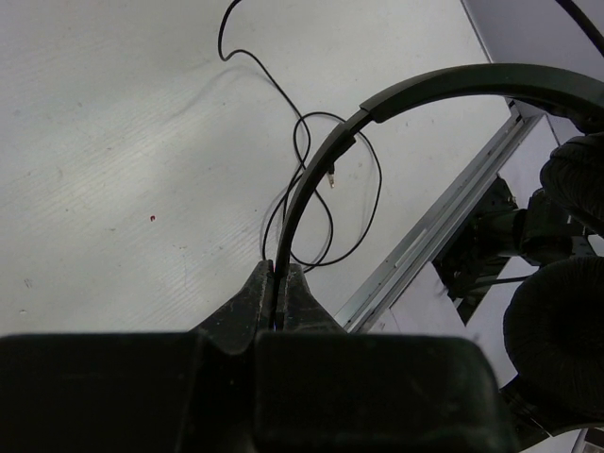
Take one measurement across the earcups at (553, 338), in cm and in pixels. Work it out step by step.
Physical size ~ 5.9 cm
Edges: (553, 263), (553, 399)
Apparent size = 399 - 263 = 136 px
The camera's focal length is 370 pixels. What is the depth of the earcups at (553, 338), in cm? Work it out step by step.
Depth = focal length * physical size / apparent size = 370 * 5.9 / 136 = 16.1 cm
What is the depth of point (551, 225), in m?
0.404
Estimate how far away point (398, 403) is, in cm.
3.1
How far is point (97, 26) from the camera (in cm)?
29.3
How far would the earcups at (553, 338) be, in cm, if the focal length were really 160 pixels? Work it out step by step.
Depth = focal length * physical size / apparent size = 160 * 5.9 / 136 = 6.9 cm
